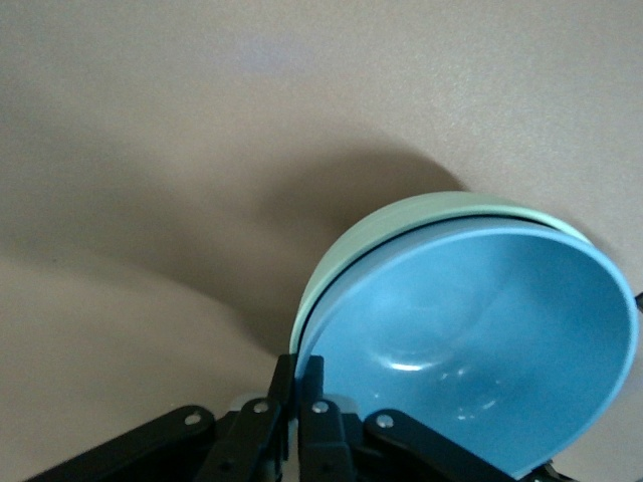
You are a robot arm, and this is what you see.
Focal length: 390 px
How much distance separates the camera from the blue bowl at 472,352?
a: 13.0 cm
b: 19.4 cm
b
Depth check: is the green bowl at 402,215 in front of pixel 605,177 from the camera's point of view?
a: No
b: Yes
b
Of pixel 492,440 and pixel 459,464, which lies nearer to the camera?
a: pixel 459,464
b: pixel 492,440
a
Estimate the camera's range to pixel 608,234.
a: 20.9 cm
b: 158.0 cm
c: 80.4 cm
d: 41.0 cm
a
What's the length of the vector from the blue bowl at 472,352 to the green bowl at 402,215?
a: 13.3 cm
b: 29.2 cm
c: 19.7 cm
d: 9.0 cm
d
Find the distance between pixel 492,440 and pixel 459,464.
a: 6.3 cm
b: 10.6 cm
b
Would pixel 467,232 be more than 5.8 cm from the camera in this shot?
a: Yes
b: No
a
